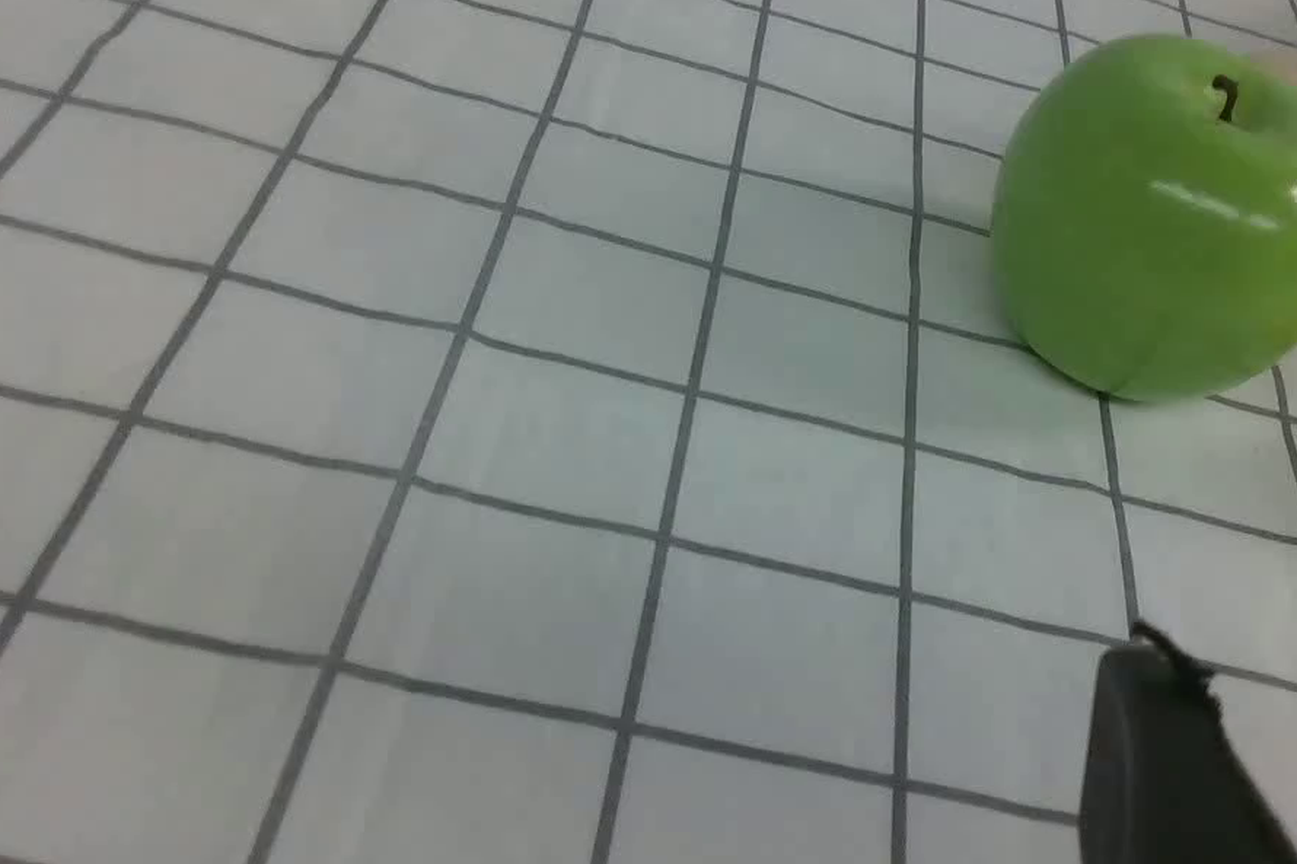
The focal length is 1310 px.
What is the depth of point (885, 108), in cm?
36.8
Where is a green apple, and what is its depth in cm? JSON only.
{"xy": [1175, 213], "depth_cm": 26.8}
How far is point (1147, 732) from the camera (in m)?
0.099
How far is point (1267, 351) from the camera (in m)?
0.285
